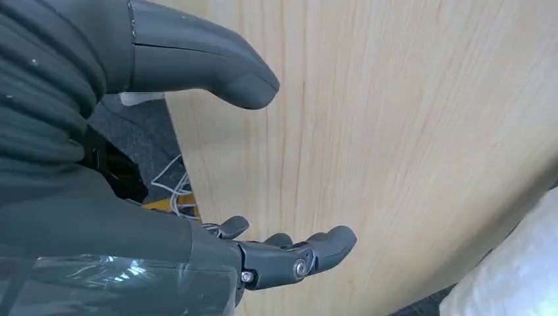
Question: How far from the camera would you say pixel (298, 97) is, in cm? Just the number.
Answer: 19.3

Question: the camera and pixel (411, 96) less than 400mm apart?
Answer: yes

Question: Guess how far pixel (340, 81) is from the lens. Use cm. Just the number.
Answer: 19.6

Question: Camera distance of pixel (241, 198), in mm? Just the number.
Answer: 236

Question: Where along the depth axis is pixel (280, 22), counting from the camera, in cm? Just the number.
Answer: 15.8

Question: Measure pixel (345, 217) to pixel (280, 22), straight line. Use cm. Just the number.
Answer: 21.7

